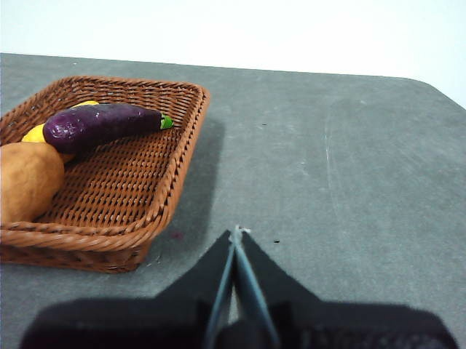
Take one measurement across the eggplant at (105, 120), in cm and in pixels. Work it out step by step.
True size: about 3.5 cm
Opposite edges: (101, 104), (111, 140)
Apparent size = sqrt((111 - 101)^2 + (140 - 104)^2) = 37 px
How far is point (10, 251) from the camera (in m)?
0.22
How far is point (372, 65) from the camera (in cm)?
68.1
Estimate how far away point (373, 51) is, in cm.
66.6
